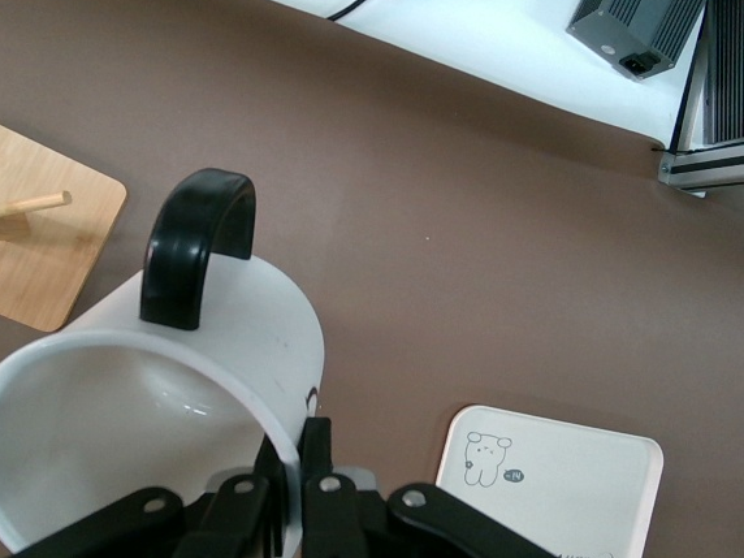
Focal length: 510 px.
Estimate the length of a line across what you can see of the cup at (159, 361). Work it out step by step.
Actual span ≈ 9.1 cm
Edge pixels: (8, 356), (321, 367)
Span in pixels = √((321 - 8)² + (367 - 356)²) = 313 px
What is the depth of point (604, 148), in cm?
61.5
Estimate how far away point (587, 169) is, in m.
0.611
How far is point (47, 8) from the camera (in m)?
0.474
